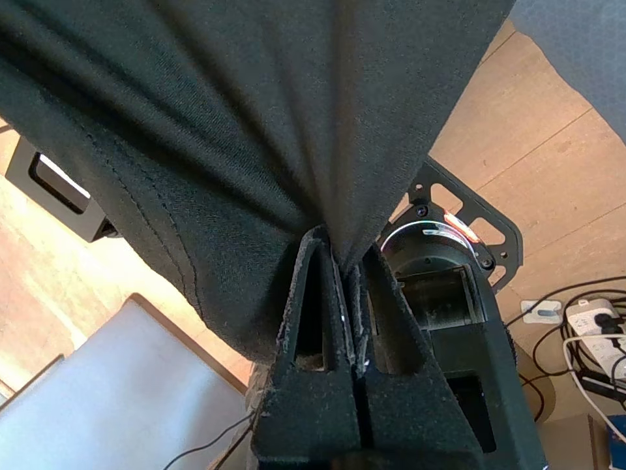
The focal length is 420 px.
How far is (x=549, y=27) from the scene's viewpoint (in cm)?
32.5

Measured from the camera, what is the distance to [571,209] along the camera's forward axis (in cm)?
122.5

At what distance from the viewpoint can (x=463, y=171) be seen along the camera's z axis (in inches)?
49.85

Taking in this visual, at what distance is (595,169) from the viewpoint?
3.768 ft

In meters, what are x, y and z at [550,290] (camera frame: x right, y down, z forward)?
(0.762, 0.177, 1.371)

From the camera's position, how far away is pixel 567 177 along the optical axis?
118.4cm

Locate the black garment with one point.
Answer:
(223,111)

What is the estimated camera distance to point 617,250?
1.241 metres

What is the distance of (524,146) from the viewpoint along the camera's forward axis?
1182 mm

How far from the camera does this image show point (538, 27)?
333mm
